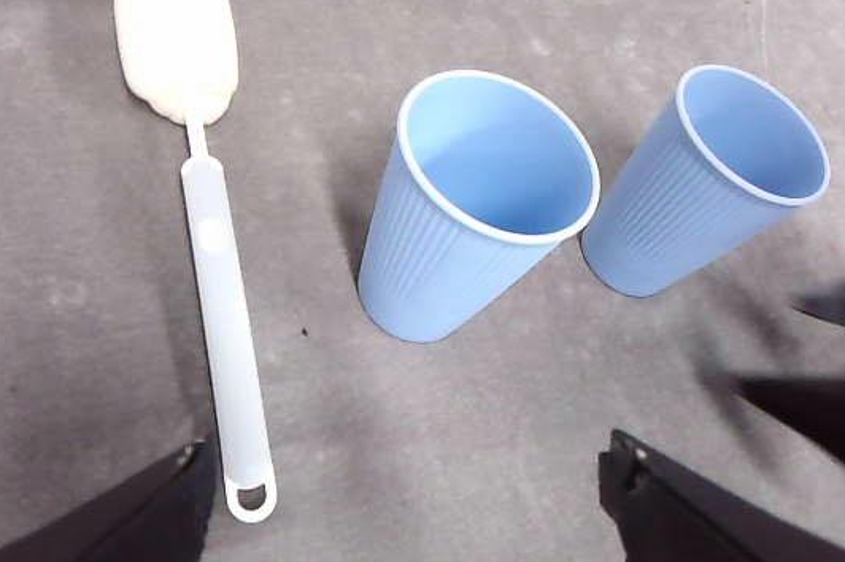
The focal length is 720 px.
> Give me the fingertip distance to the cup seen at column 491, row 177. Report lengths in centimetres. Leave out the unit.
21.4
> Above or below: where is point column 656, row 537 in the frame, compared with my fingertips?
below
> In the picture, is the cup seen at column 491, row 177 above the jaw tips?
yes
